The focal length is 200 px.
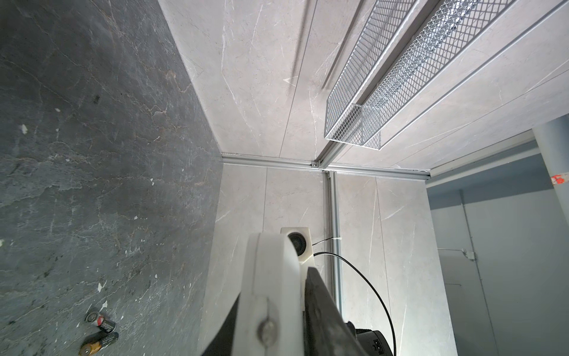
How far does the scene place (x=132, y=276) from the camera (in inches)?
10.39

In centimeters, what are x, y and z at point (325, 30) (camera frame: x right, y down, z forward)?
(7.0, -21.9, 33.6)

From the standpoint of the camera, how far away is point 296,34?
0.34 meters

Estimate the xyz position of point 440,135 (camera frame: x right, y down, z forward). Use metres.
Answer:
(0.498, -0.100, 0.635)

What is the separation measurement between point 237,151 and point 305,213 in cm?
37.4

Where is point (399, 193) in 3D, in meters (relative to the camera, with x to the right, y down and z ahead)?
(0.536, 0.108, 0.929)

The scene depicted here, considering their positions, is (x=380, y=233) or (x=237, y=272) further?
(x=380, y=233)

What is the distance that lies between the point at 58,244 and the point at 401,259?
3.290ft

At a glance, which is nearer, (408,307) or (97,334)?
(97,334)

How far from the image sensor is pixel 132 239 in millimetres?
256

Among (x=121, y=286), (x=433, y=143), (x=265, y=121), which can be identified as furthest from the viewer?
(x=433, y=143)

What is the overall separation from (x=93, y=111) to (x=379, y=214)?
0.95m

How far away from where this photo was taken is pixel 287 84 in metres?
0.46

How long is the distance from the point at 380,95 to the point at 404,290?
0.76 m

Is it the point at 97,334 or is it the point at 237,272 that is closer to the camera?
the point at 97,334

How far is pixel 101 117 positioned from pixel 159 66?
0.13 metres

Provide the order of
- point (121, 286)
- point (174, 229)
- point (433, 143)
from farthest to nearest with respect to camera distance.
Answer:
point (433, 143) → point (174, 229) → point (121, 286)

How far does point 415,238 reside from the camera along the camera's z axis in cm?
87.4

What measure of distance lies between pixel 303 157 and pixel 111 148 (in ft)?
2.26

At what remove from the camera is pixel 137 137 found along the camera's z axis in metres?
0.25

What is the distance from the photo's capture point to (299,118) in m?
0.58

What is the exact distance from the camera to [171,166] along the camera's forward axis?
34.9cm

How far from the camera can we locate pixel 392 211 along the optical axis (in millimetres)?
899
